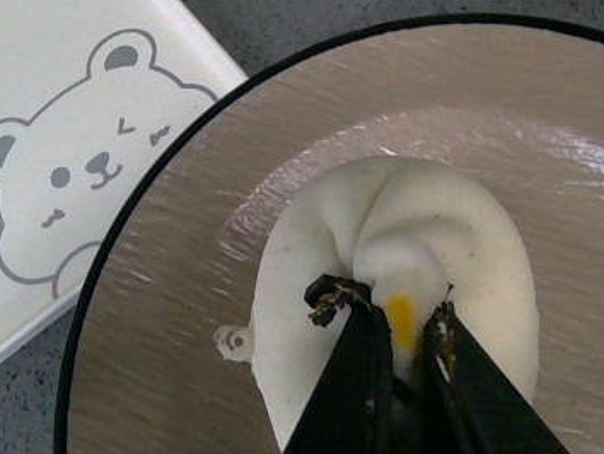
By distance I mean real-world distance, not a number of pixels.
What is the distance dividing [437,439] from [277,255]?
0.04m

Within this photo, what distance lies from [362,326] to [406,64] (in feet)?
0.47

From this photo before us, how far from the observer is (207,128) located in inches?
8.71

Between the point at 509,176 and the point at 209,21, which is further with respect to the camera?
the point at 209,21

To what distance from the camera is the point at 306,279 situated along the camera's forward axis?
105mm

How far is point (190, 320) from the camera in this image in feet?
0.70

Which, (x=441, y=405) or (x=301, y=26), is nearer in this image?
(x=441, y=405)

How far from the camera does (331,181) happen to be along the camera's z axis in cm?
11.2

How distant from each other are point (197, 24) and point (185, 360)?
0.519ft

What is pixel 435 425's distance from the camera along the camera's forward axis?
0.08 metres

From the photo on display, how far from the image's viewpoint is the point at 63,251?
28.5 cm

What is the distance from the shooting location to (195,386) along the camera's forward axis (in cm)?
20.8

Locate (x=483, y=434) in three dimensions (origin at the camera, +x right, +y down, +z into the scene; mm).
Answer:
(19, 22, 72)

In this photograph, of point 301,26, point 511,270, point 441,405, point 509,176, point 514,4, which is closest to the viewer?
point 441,405

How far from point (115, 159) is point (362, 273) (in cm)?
22.4

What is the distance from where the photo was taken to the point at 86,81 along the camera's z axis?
0.33 m

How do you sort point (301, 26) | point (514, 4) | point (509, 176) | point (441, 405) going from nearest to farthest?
point (441, 405) → point (509, 176) → point (514, 4) → point (301, 26)

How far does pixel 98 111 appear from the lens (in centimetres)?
31.5

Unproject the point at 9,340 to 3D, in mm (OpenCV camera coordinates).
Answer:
(-110, 42, 263)

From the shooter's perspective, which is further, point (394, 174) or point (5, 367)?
point (5, 367)

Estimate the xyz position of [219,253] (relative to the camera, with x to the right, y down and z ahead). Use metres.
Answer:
(-0.026, 0.008, 0.220)

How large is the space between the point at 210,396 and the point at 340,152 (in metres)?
0.09

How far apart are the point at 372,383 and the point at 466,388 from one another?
1.1cm
